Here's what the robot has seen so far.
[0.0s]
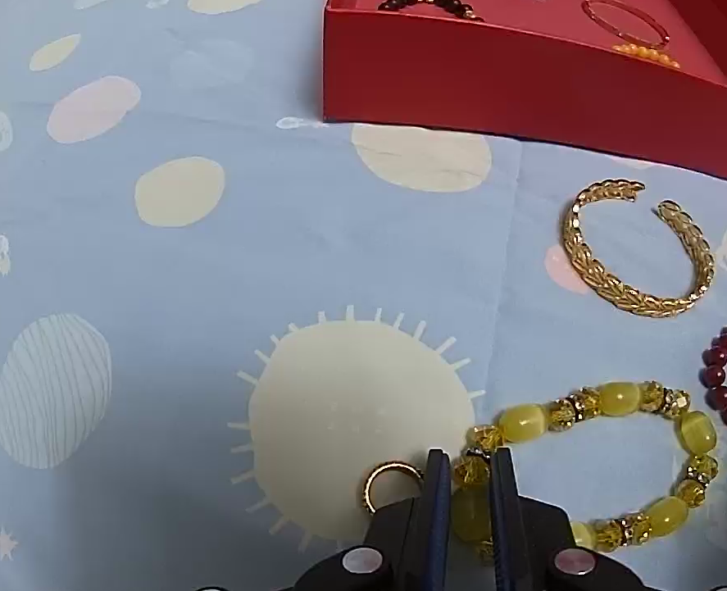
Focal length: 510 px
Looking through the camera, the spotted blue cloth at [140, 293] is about 5.8 inches away.
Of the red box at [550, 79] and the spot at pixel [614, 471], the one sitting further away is the red box at [550, 79].
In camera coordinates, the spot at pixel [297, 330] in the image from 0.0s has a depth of 5.6 inches.
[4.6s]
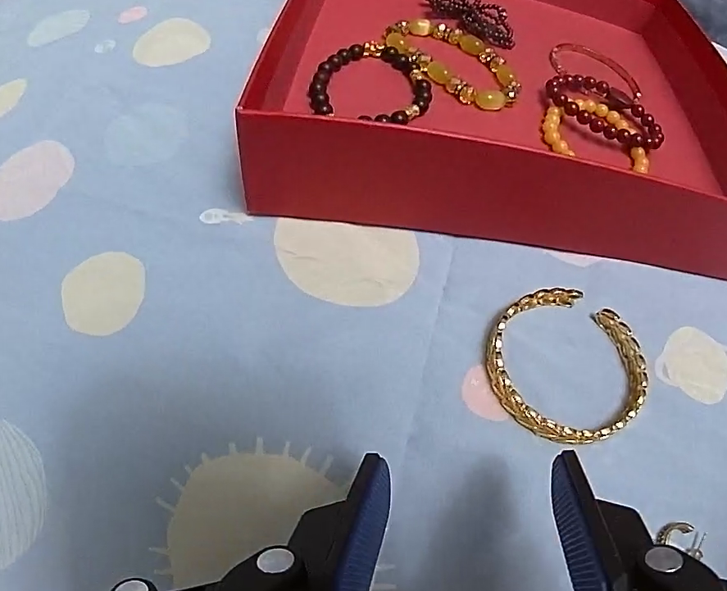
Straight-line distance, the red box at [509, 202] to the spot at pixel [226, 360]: 4.2 inches.
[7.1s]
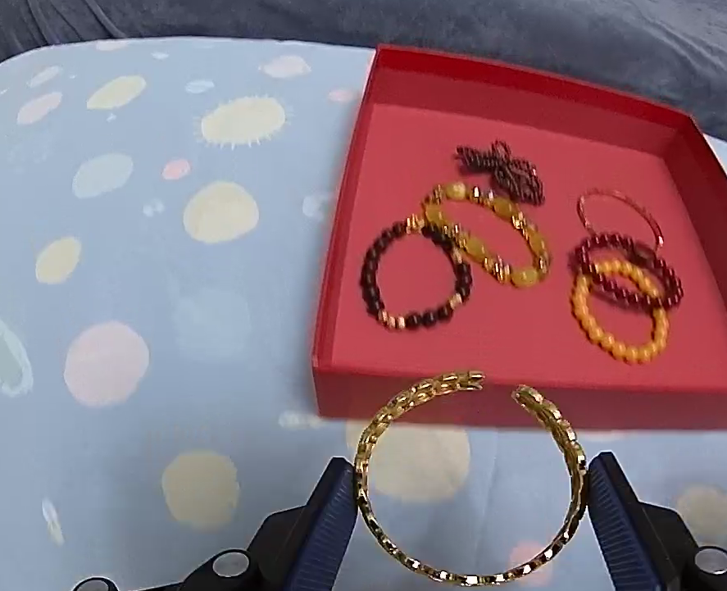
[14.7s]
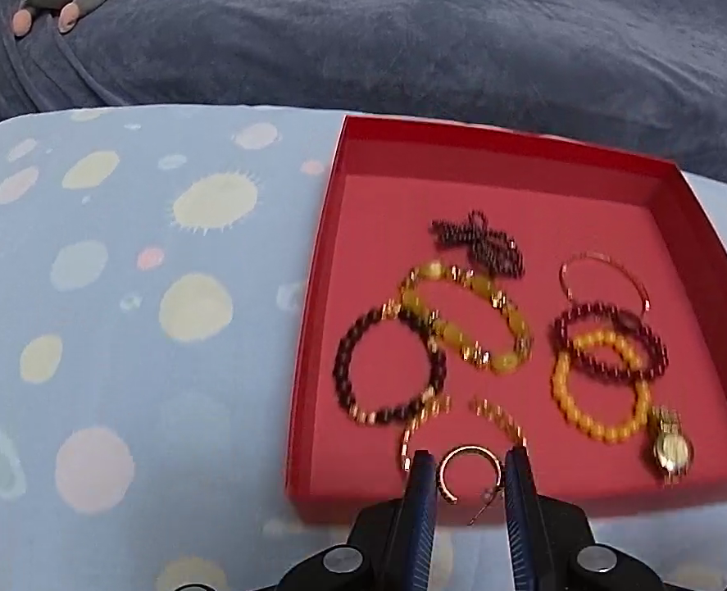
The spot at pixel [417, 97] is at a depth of 30.1 inches.
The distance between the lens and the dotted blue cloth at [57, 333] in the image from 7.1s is 9.1 inches.
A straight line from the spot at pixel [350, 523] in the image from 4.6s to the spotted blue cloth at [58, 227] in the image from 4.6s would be 6.4 inches long.
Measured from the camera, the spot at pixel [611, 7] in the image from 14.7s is 32.3 inches away.
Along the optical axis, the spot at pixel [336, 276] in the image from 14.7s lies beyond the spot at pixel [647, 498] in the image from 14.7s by 4.7 inches.
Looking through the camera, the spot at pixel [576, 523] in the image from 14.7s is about 3.2 inches away.
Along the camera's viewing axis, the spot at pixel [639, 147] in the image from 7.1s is 13.4 inches out.
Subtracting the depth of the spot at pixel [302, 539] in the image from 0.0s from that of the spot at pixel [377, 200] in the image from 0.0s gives 2.1 inches.
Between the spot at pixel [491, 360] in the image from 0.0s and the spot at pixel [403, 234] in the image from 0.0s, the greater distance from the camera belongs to the spot at pixel [403, 234] in the image from 0.0s.
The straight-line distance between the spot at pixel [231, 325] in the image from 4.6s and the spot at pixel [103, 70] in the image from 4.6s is 6.9 inches.
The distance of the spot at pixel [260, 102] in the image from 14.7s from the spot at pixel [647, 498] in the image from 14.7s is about 31.6 inches.
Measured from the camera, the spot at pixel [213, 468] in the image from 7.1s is 7.7 inches away.
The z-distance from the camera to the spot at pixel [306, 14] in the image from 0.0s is 9.2 inches.
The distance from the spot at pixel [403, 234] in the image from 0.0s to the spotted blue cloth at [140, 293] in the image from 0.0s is 3.4 inches.
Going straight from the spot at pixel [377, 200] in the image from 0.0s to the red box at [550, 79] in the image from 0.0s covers 3.0 inches.
